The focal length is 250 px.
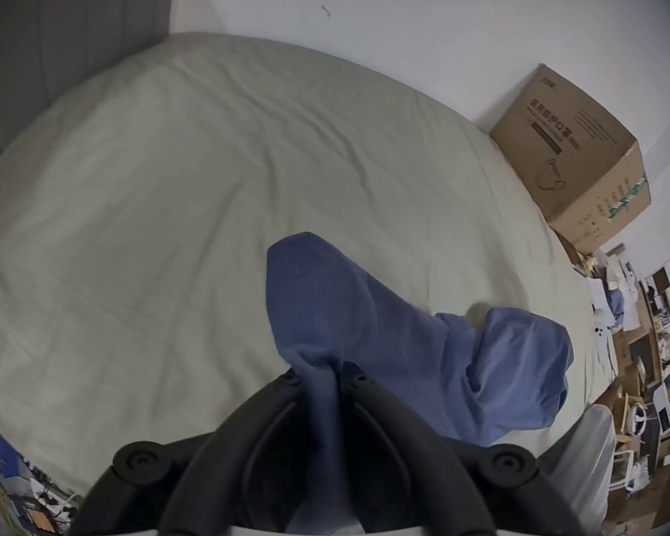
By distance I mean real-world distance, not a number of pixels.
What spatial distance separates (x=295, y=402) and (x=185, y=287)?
0.161m

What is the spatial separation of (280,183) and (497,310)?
1.060ft

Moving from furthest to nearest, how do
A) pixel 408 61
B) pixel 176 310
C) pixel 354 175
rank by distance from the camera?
pixel 408 61 → pixel 354 175 → pixel 176 310

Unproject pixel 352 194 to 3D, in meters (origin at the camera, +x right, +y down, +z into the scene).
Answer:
(0.023, -0.097, 0.315)

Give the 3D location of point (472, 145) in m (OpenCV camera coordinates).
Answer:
(0.462, -0.404, 0.676)

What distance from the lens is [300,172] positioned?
0.303m

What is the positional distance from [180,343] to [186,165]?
0.208 meters

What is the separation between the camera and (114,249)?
0.173 meters

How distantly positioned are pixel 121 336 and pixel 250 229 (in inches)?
6.26

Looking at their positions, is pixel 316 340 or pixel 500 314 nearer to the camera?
pixel 316 340

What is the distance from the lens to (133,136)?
9.24 inches

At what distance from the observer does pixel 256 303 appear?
0.206 meters

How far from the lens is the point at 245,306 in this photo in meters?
0.201

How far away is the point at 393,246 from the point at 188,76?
528 mm

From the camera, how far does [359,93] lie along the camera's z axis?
0.538 meters

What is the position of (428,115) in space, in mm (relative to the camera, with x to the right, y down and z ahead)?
(303, -480, 650)

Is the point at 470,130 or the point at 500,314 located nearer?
the point at 500,314

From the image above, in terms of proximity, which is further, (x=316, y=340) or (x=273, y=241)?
(x=273, y=241)

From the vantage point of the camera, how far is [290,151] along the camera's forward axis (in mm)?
316

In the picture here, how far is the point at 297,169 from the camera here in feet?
0.990

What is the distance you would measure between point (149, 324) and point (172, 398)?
0.063 meters

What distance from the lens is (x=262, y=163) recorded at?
0.941ft

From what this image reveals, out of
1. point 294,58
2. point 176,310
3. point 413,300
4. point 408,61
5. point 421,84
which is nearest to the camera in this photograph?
point 176,310
